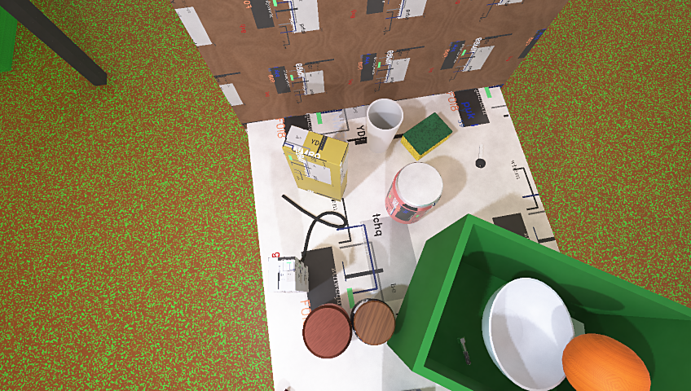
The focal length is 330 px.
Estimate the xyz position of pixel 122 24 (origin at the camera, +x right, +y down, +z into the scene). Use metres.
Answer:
(-1.133, -0.868, 1.677)

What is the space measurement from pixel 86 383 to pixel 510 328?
1478 mm

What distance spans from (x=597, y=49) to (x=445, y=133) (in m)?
1.60

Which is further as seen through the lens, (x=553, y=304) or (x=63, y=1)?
(x=63, y=1)

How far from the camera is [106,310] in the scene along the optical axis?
1.28 meters

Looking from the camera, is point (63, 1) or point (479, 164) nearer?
point (479, 164)

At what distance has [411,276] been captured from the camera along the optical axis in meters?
0.61

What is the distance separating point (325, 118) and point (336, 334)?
43.3 centimetres

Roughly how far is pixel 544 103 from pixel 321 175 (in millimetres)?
1486

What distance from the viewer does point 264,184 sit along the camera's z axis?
662 millimetres

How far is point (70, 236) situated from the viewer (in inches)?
53.64

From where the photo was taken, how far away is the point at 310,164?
0.50 meters

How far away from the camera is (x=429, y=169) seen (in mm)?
539

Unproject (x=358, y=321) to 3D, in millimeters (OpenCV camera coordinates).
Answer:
(19, 186, 487)

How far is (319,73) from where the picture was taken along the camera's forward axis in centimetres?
58.9

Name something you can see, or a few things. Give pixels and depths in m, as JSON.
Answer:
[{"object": "jar", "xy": [372, 321], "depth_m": 0.487}, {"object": "cup", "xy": [383, 120], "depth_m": 0.647}, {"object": "sponge", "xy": [425, 136], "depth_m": 0.658}, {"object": "box", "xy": [287, 275], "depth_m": 0.434}]

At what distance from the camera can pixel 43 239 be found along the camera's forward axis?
4.453ft

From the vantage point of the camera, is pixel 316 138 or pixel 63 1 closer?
pixel 316 138
